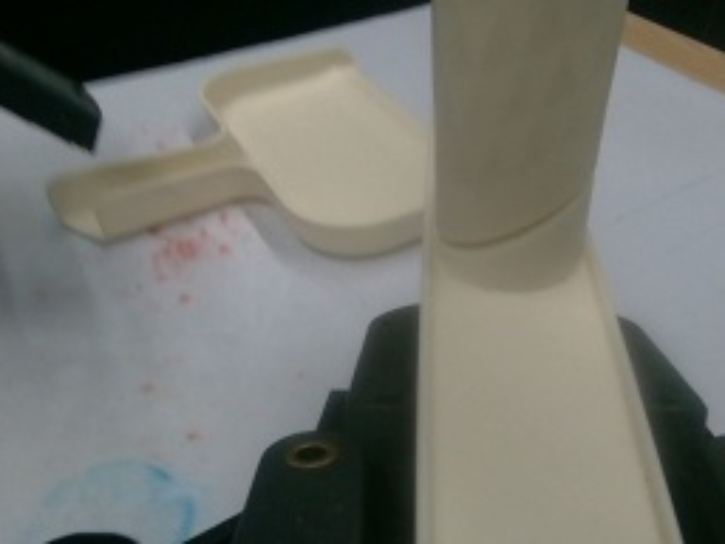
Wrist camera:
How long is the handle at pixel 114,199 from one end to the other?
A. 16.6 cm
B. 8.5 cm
B
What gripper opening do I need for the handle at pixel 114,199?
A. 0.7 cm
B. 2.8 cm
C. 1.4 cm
B
